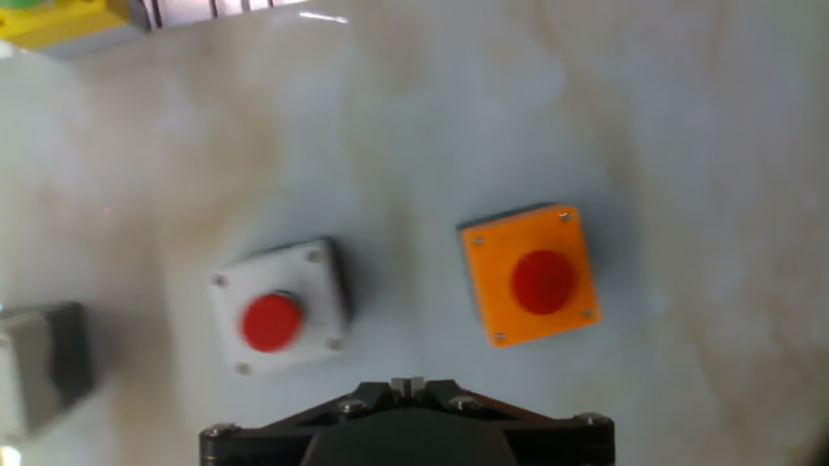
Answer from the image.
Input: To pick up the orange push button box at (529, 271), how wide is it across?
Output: The orange push button box at (529, 271): about 0.072 metres.
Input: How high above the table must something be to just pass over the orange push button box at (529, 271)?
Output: Its top is 0.073 metres up.
